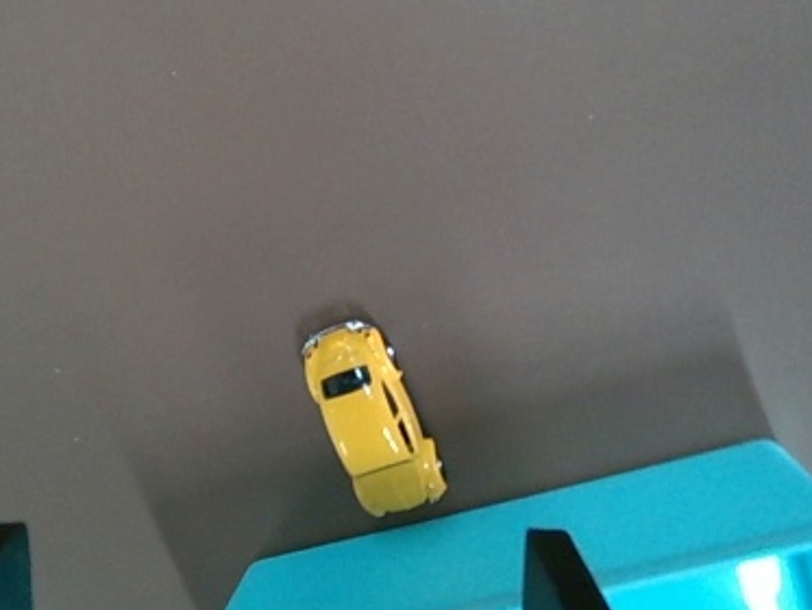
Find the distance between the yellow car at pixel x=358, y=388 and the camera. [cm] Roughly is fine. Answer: 42 centimeters
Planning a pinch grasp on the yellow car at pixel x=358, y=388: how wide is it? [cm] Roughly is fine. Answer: 4 centimeters
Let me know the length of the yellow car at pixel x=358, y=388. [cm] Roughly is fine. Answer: 10 centimeters
